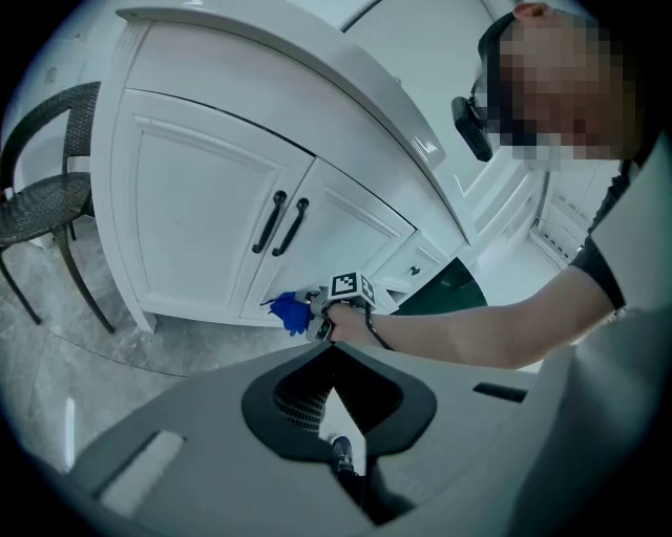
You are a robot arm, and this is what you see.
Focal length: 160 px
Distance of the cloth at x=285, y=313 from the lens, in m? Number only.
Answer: 0.388
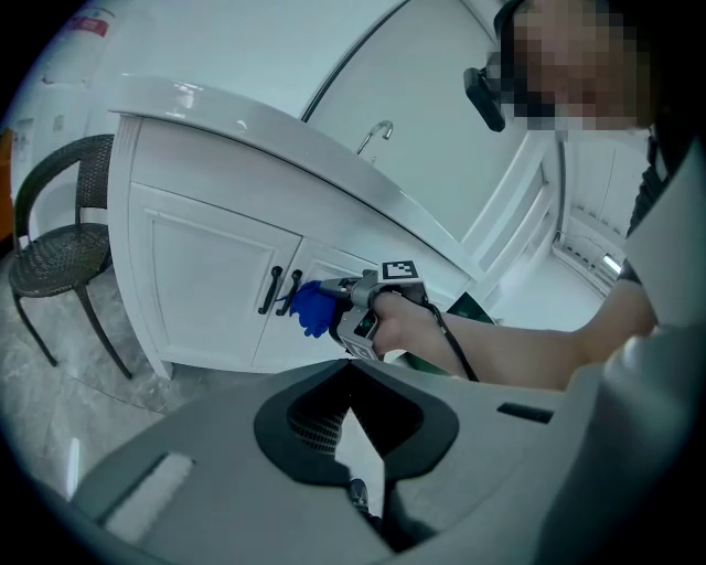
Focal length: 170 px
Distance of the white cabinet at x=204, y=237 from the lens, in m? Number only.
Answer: 0.204
